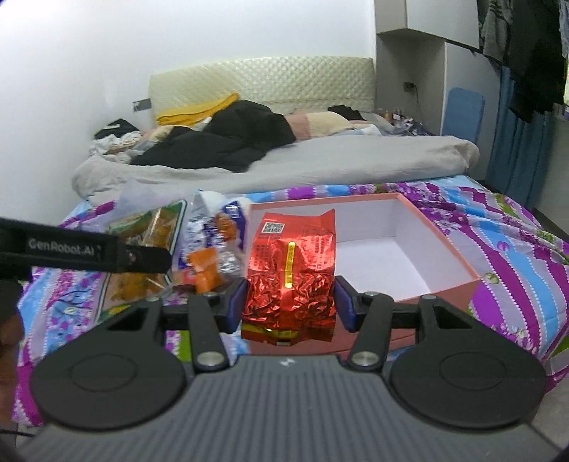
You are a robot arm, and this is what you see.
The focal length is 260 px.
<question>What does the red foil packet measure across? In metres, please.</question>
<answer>The red foil packet: about 0.046 metres.</answer>
